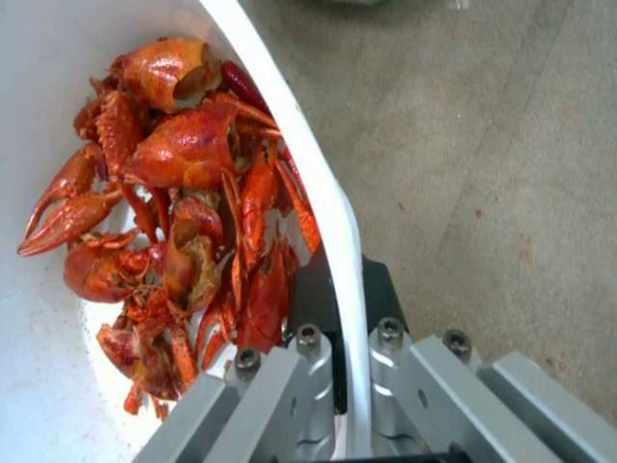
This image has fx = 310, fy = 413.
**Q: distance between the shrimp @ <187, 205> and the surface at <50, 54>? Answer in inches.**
3.6in

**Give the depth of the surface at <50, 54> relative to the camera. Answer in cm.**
15.8cm

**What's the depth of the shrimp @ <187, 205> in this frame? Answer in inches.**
6.1in

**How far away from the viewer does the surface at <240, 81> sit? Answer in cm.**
15.2cm

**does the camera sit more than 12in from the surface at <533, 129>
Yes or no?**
Yes

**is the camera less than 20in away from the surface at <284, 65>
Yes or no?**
No

